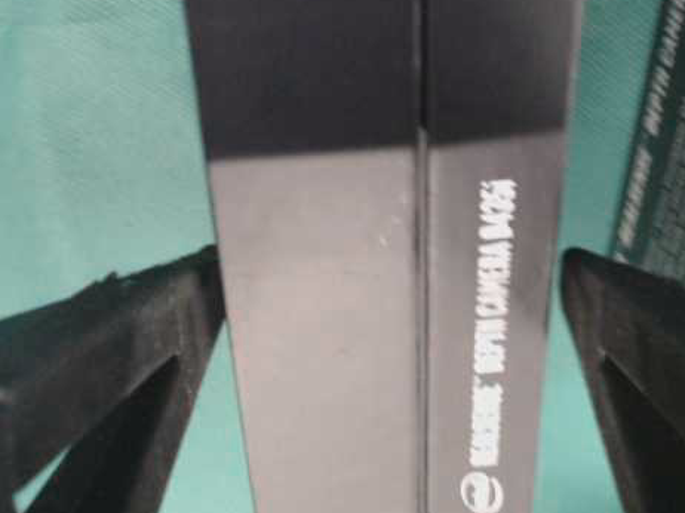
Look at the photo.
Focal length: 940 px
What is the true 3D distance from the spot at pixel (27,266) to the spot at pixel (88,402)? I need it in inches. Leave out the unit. 5.8
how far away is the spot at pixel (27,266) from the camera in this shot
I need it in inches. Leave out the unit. 9.8
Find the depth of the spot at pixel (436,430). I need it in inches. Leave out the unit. 6.5
